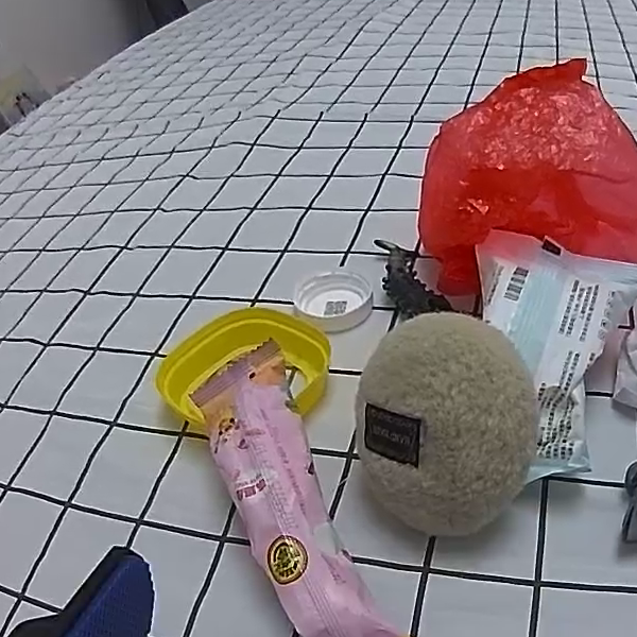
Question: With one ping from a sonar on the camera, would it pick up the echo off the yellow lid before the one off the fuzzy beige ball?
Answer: no

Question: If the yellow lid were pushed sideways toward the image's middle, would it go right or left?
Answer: right

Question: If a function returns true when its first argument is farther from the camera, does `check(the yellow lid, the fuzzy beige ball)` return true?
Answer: yes

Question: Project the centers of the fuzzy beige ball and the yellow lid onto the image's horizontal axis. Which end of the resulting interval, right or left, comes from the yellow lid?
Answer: left

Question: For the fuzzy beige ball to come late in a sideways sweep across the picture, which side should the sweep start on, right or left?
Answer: left

